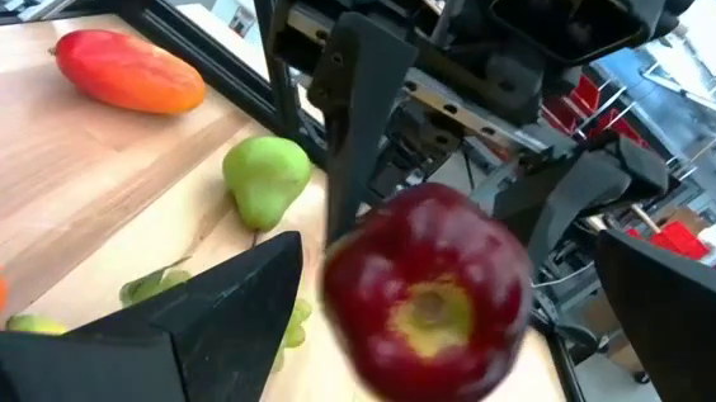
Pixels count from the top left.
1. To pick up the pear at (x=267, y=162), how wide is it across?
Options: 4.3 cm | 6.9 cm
6.9 cm
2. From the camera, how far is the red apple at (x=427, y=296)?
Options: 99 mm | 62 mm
99 mm
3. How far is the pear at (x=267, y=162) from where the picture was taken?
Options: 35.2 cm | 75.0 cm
35.2 cm
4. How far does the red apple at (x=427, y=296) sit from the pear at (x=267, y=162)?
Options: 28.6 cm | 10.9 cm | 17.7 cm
28.6 cm
